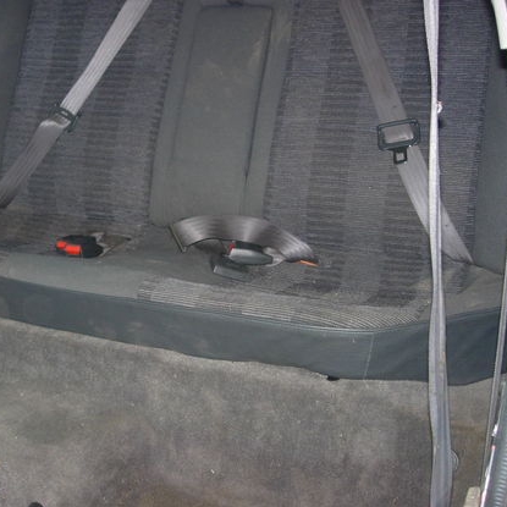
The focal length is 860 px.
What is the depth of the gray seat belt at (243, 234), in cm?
147.0
